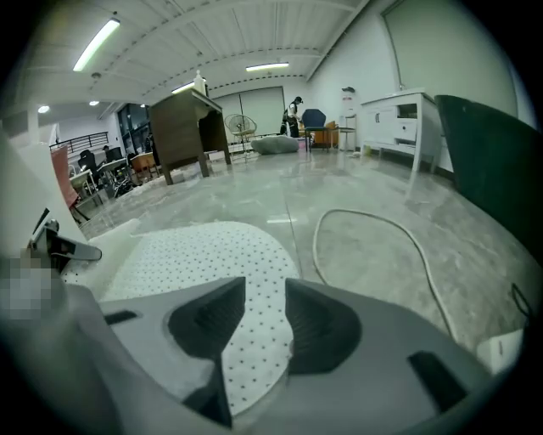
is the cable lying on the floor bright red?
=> No, the cable on the floor is white or off-white.
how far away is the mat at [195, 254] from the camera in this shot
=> Maybe 23.2cm.
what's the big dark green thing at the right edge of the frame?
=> It looks like the curved back of a dark green chair or sofa.
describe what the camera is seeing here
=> A wide fisheye view from just behind a gripper's dark fingers shows a large room with a shiny tiled floor, a white spotted mat, a loose pale cable, a brown wooden desk, a white cabinet and people in the background.
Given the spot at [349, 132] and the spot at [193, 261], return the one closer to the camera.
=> The spot at [193, 261] is closer.
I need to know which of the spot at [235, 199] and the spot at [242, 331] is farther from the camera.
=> That's the spot at [235, 199].
